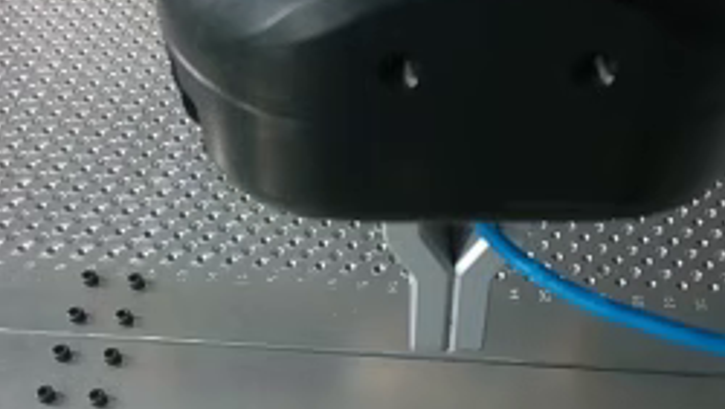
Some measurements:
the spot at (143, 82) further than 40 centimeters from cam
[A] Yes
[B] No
[A]
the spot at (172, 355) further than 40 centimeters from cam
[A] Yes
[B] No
[A]
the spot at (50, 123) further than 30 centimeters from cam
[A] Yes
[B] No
[A]
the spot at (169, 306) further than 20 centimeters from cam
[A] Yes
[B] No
[A]
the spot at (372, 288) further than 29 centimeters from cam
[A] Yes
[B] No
[A]
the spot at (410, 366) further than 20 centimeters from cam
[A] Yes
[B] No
[A]
